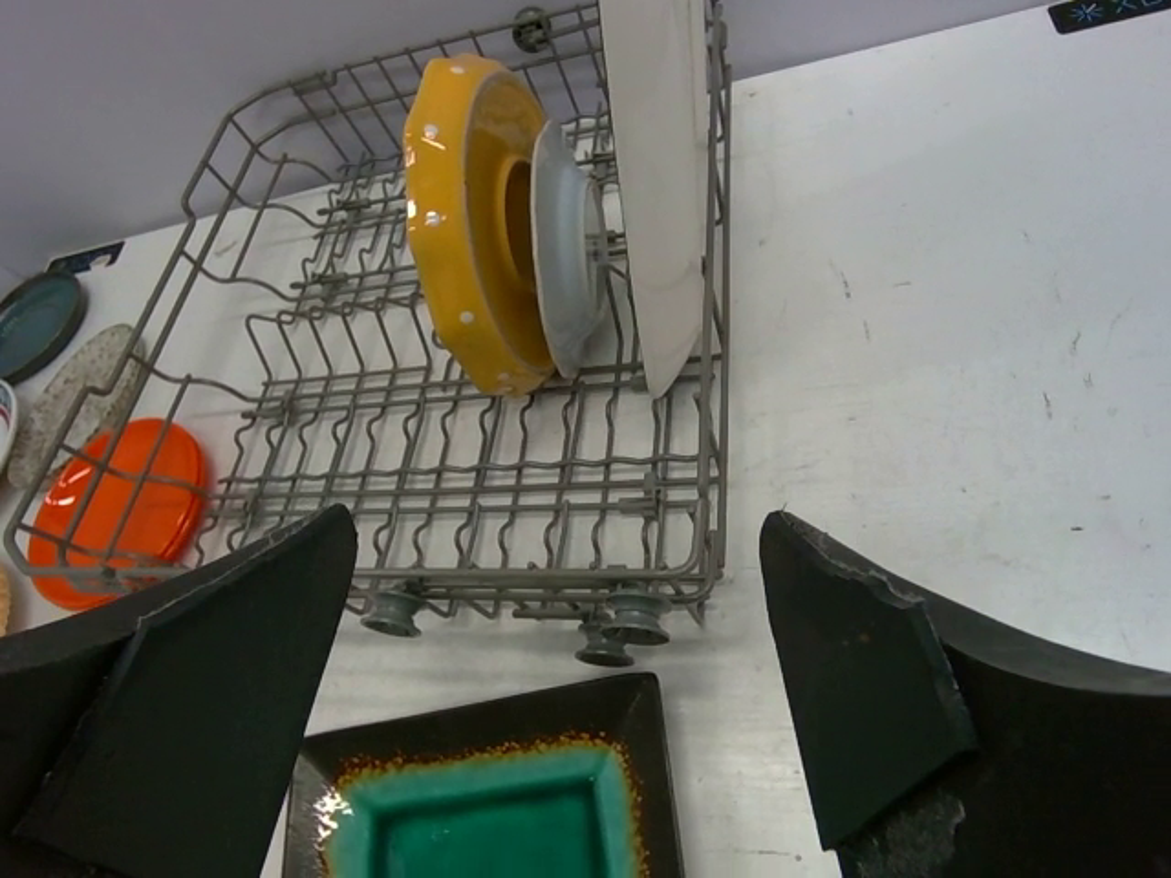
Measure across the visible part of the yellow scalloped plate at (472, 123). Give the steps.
Real size: about 17.3 cm
Opposite edges: (471, 55), (483, 389)
Size in the image = sqrt((483 - 471)^2 + (389 - 55)^2) = 334 px
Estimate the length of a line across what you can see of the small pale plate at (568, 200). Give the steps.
Real size: about 13.5 cm
Opposite edges: (563, 135), (576, 373)
Size in the image = sqrt((576 - 563)^2 + (373 - 135)^2) = 238 px
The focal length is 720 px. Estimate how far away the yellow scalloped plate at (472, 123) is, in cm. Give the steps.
Depth = focal length * real size / size in the image = 720 * 17.3 / 334 = 37.3 cm
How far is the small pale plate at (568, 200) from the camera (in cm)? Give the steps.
Depth = focal length * real size / size in the image = 720 * 13.5 / 238 = 40.8 cm
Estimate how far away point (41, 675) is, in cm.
6.5
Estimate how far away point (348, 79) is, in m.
0.603
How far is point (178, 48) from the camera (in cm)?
58.5
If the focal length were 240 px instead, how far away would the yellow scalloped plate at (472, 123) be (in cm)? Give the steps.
Depth = focal length * real size / size in the image = 240 * 17.3 / 334 = 12.4 cm
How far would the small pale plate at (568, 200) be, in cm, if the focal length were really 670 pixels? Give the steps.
Depth = focal length * real size / size in the image = 670 * 13.5 / 238 = 38.0 cm
